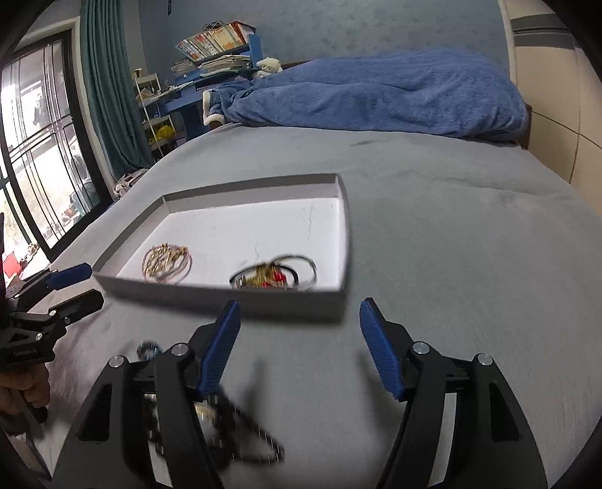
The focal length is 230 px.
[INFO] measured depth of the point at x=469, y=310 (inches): 5.8
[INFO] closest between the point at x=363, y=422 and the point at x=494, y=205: point at x=363, y=422
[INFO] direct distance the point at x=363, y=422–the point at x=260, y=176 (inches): 16.2
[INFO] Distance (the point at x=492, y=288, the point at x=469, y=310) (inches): 1.6
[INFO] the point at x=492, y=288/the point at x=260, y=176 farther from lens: point at x=260, y=176
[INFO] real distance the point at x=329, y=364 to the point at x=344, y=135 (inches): 24.7
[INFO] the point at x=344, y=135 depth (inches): 24.0
